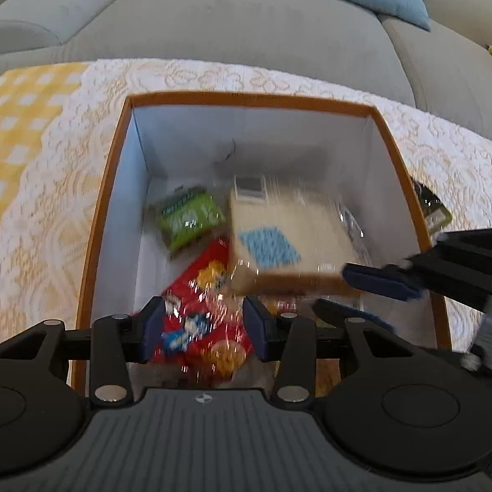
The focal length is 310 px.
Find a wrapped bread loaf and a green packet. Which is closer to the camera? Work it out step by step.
Wrapped bread loaf: at (276, 243), depth ≈ 22.0 cm
Green packet: at (191, 218), depth ≈ 25.7 cm
Depths: 22.0 < 25.7
Closer to the camera: wrapped bread loaf
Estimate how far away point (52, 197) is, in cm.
31.4
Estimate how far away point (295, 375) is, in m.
0.067
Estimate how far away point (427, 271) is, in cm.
12.7
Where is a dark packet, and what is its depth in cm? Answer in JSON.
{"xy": [432, 207], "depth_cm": 27.3}
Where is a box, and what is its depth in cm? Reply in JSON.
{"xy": [102, 218], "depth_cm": 18.1}
